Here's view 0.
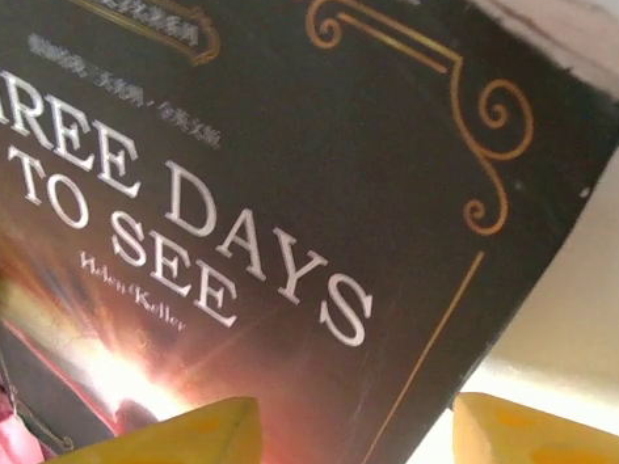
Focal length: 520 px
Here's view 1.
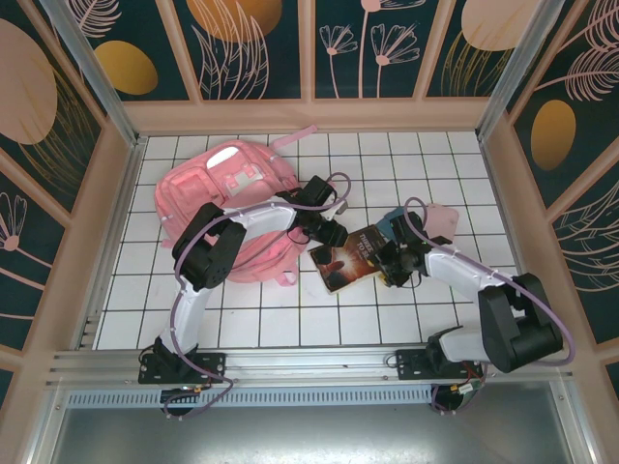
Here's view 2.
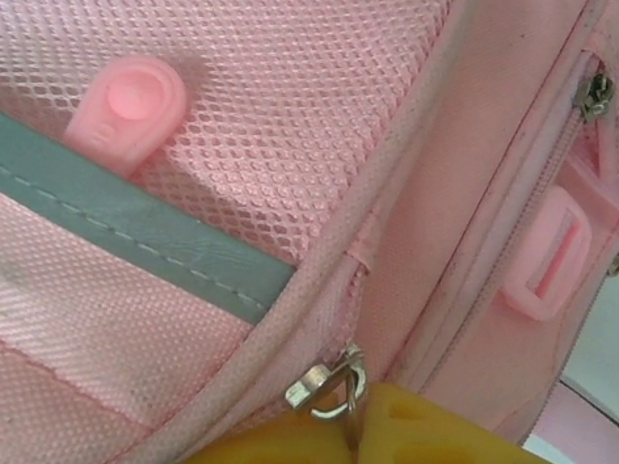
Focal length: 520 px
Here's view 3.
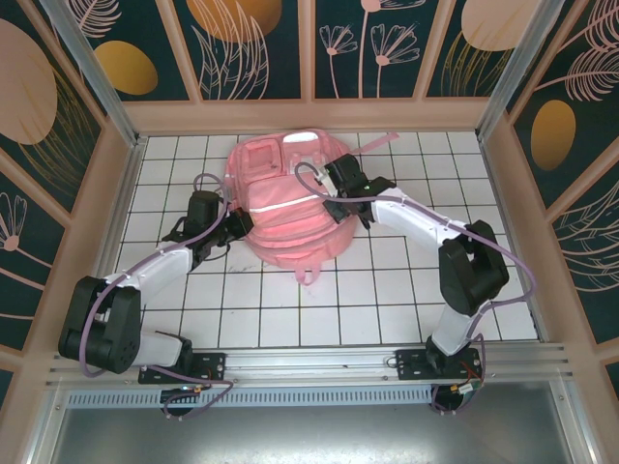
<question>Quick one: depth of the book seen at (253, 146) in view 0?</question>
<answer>approx. 0.085 m</answer>
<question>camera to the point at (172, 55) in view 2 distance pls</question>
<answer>approx. 0.091 m</answer>
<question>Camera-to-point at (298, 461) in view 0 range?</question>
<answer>approx. 0.127 m</answer>
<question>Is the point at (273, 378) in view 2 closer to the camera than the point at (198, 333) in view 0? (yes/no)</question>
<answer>yes</answer>
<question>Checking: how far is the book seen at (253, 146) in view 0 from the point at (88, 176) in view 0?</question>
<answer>approx. 0.044 m</answer>
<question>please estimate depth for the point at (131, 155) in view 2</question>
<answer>approx. 0.087 m</answer>
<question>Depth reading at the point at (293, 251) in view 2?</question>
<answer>approx. 0.084 m</answer>
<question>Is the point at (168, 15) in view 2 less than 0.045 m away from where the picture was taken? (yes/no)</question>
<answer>no</answer>
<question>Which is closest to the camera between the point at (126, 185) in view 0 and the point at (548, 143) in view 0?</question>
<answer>the point at (548, 143) in view 0</answer>
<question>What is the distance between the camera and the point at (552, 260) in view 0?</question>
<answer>approx. 0.073 m</answer>
